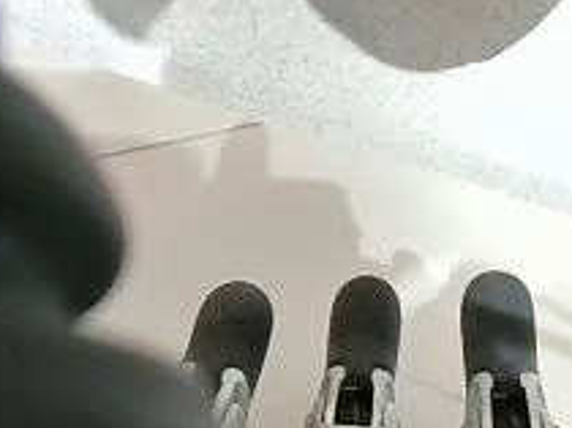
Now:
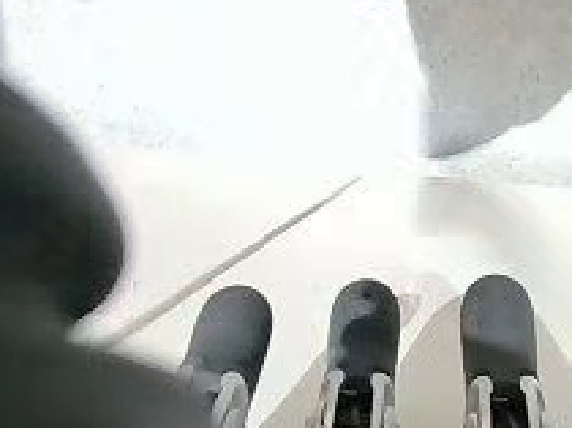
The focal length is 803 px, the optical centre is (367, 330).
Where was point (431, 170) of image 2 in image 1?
[352, 140]
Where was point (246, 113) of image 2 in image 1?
[164, 36]
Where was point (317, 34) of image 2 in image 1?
out of view
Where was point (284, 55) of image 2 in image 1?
out of view
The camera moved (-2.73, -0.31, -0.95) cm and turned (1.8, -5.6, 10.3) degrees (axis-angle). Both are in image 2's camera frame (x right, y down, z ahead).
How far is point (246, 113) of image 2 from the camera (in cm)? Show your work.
In image 1: (164, 36)
Lens distortion: small
Without the rotation = (164, 36) rotated by (-1.8, 5.6, -10.3) degrees = (202, 103)
Shift in x = 202 - 246 = -44 px
Pixels from centre = 202 - 367 = -165 px
Depth = (focal length * move right - pixels from centre * move ahead) / shift = (803 * (-2.73) - (-165) * (-0.95)) / (-44) = (-2192.19 - 156.75) / (-44) = -2348.94 / (-44) = 53.4 cm
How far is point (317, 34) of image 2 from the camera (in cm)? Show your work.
In image 1: out of view, so can't triangulate
Depth by eye: about 52.8 cm
